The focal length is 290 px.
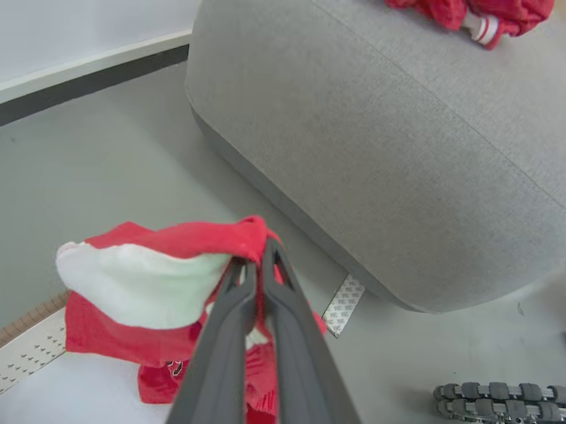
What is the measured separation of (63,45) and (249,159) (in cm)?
37.1

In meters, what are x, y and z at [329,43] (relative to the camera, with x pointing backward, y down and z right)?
(-0.324, -0.184, 0.051)

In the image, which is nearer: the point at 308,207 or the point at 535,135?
the point at 535,135

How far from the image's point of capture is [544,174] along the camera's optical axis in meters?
0.308

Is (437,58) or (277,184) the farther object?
(277,184)

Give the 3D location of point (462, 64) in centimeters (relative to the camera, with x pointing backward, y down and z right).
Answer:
(-32.4, -15.7, 19.1)

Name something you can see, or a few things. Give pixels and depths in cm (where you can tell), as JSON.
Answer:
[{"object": "basket", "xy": [12, 354], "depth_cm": 21.3}, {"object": "red garment", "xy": [153, 277]}]

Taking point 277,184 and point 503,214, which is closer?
point 503,214

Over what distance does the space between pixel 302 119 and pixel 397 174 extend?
129mm

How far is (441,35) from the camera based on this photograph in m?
0.332

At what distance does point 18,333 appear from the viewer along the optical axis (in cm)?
20.8

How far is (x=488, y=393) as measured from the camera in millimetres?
394

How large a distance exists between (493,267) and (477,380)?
35.3 cm

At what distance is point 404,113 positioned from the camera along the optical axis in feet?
1.040

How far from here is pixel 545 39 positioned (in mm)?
443

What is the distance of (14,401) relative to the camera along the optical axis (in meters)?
0.241

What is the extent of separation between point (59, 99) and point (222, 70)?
0.344m

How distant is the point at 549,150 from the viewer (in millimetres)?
314
